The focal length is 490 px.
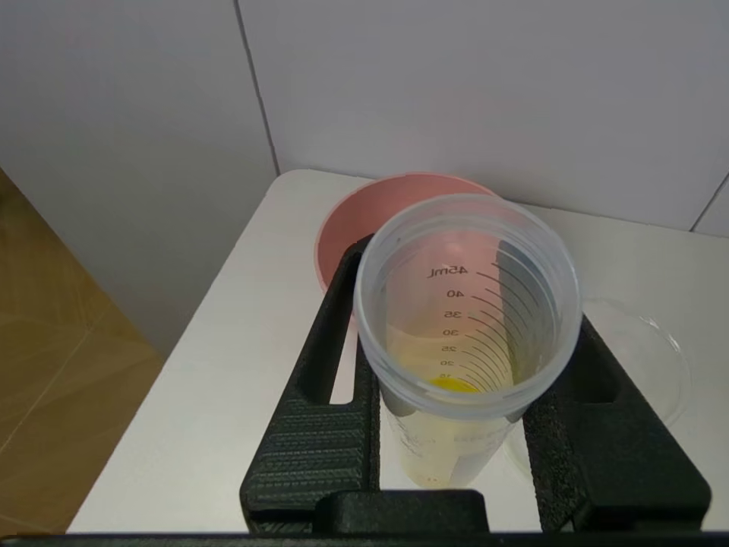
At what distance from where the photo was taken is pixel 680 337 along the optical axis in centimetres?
36.2

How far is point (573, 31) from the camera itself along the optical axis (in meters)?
0.32

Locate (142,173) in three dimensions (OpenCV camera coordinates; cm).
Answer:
(-25.5, -11.5, 58.3)

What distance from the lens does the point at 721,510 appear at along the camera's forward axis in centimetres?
28.9

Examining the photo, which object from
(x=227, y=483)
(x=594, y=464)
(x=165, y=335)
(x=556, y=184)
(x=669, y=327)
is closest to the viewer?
(x=594, y=464)

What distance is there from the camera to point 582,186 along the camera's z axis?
42.1 centimetres

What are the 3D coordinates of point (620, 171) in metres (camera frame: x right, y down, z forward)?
(0.216, -0.086, 0.397)

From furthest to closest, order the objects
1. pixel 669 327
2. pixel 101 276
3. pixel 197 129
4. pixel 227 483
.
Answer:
pixel 101 276, pixel 197 129, pixel 669 327, pixel 227 483

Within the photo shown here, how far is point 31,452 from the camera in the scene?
111.0cm

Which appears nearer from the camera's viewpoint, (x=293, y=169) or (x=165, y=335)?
(x=293, y=169)

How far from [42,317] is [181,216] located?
3.133 ft

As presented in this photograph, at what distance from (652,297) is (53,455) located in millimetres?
1211

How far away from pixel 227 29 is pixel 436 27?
0.554 ft

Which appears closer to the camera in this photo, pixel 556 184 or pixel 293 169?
pixel 556 184

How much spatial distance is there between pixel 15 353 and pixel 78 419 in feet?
0.95

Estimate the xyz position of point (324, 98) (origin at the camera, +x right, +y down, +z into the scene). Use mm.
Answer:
(-34, -151, 425)

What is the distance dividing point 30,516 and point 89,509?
921mm

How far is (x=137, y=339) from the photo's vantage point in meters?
1.28

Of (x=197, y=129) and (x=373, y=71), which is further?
(x=197, y=129)

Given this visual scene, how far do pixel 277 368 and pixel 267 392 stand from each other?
2.0 centimetres

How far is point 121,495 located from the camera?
326mm

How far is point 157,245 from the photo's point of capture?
705mm

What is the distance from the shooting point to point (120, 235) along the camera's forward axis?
71.4 centimetres
